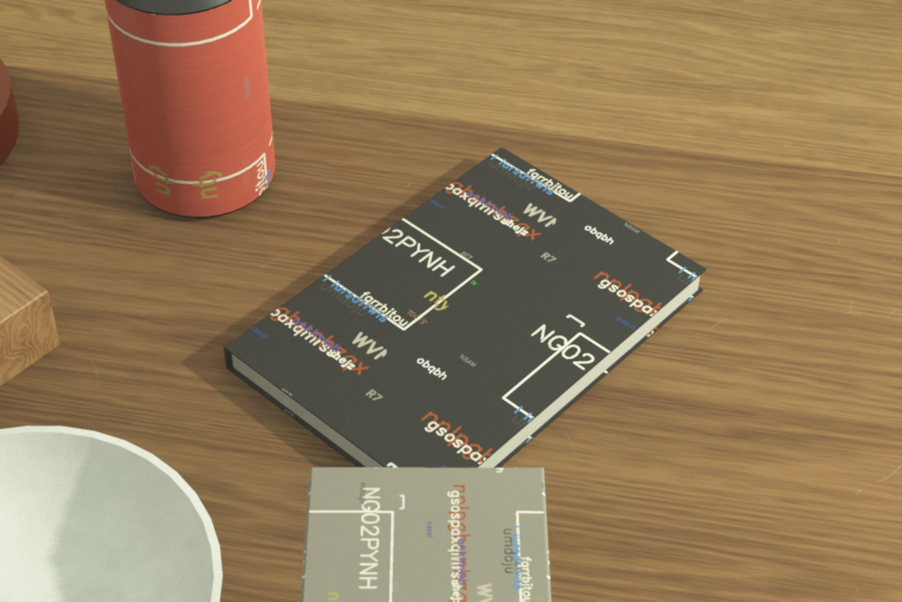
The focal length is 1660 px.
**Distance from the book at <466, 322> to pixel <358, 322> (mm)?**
46 mm

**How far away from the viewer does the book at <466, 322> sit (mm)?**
703 mm

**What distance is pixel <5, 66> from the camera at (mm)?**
805 mm

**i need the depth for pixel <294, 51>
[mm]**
2251 mm

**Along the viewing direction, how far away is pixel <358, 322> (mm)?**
703 mm

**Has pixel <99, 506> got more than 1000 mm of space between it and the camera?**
no

